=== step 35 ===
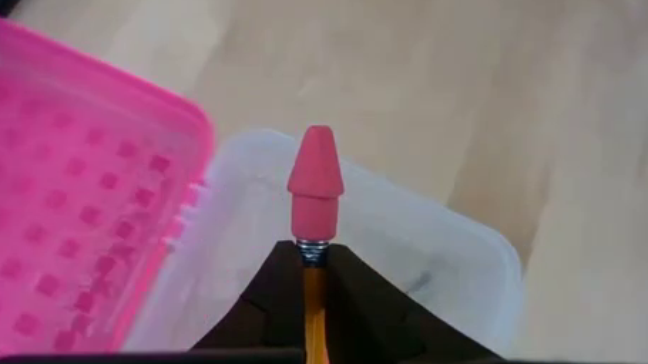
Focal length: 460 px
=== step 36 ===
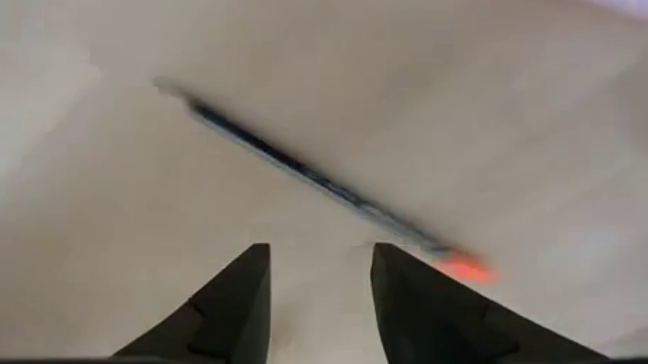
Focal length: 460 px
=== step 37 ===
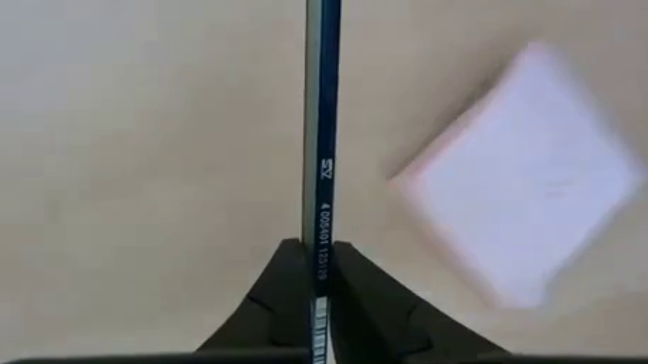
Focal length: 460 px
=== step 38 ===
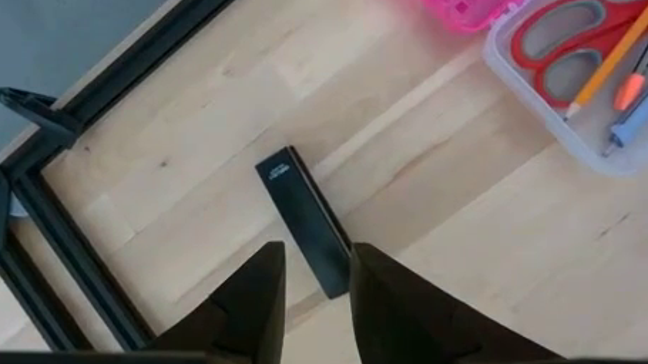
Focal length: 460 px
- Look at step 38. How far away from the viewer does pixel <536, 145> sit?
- Approx. 0.363 m.
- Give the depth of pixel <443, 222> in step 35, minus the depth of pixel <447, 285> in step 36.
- 0.158 m.
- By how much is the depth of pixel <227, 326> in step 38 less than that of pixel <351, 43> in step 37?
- 0.106 m.
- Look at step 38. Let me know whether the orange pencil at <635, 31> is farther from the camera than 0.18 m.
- Yep.
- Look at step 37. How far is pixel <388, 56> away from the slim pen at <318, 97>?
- Approx. 0.089 m.
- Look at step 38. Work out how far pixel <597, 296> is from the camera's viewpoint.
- Approx. 0.361 m.
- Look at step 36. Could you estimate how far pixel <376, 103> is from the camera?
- Approx. 0.210 m.
